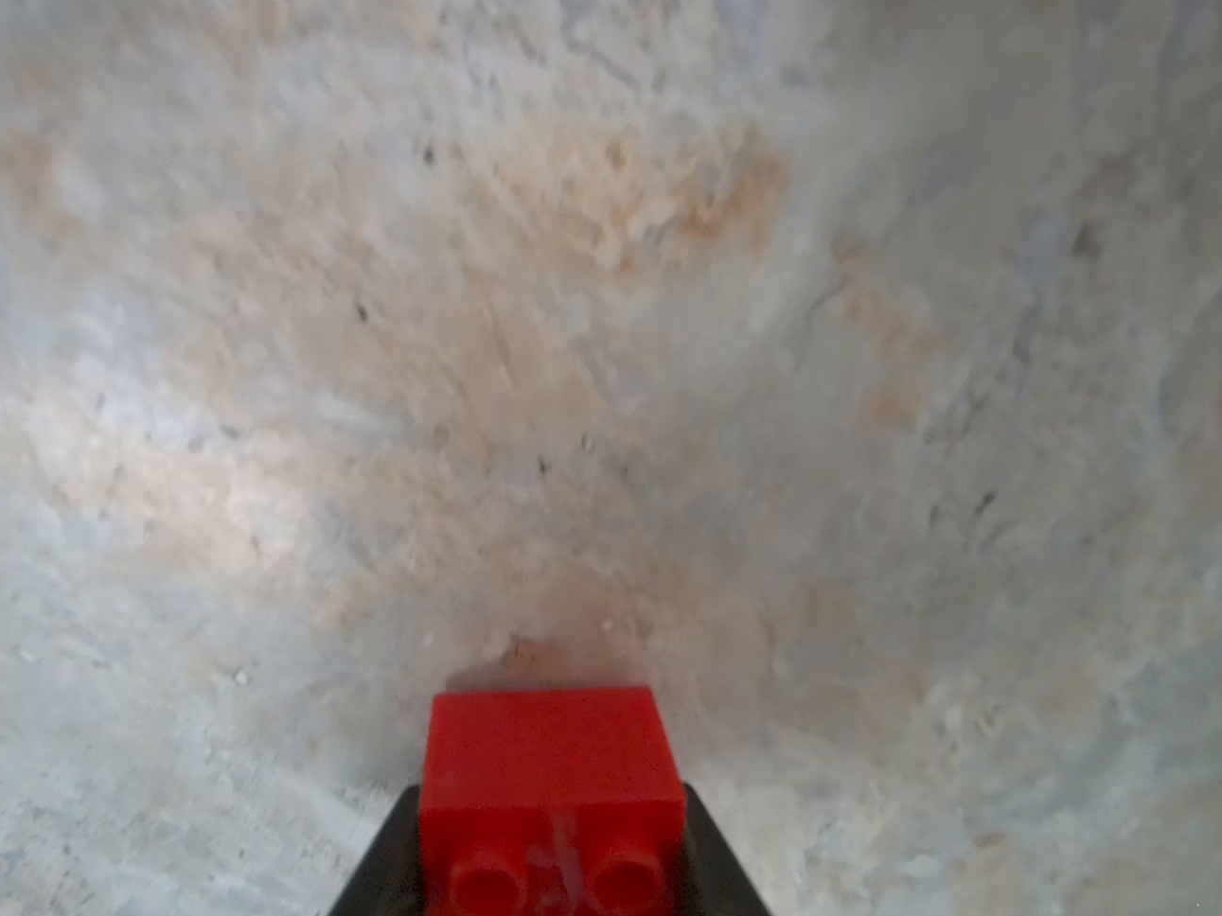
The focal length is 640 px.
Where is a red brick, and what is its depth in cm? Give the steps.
Pixel: (549, 820)
Edge pixels: (421, 835), (682, 835)
Span in the image = 682 - 421 = 261 px
True span: about 3.2 cm
Depth = focal length * true span / span in the image = 640 * 3.2 / 261 = 7.8 cm
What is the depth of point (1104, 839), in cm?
11.9
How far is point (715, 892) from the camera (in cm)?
7.1
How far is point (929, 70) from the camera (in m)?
0.077
